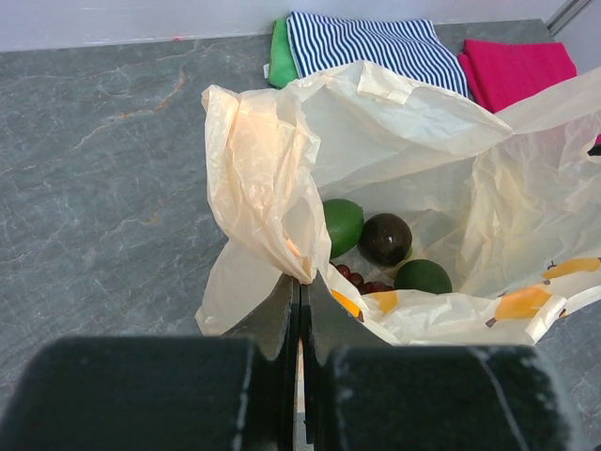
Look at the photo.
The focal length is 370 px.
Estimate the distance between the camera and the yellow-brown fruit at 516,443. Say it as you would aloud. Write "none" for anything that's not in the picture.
none
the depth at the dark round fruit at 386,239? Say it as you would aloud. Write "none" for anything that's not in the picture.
forty-three centimetres
